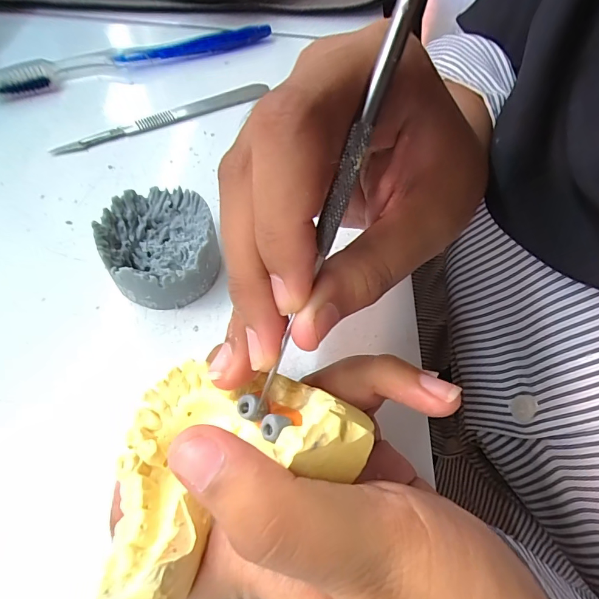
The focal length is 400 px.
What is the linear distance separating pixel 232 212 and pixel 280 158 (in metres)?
0.022

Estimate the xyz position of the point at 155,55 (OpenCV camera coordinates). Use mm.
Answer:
(-99, -168, 272)

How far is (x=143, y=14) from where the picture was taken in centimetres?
30.6

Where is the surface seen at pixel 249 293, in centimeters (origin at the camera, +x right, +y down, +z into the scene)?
(-1.2, -0.2, 9.6)

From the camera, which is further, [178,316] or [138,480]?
[178,316]

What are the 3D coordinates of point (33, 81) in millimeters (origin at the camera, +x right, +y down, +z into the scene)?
(-166, -136, 246)

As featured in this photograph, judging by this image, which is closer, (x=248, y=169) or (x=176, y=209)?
(x=248, y=169)

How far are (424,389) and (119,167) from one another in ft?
0.672

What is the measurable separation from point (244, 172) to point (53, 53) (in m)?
0.361

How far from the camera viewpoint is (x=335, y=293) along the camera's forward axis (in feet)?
0.320

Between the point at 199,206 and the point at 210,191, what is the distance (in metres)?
0.045

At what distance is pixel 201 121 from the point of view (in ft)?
0.817

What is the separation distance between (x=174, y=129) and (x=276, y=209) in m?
0.199

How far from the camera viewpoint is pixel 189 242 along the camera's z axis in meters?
0.188

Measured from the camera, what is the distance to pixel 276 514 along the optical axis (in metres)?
0.076

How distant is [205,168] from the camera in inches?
9.09

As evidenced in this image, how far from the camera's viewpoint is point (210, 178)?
22.7cm

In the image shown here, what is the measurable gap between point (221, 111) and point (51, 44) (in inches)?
7.63

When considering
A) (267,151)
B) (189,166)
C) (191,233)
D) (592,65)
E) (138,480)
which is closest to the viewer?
(267,151)

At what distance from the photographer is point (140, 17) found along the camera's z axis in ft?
1.004

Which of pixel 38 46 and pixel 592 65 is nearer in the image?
pixel 592 65

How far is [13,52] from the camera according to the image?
334mm

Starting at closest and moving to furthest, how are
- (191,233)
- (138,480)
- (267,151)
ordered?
(267,151)
(138,480)
(191,233)
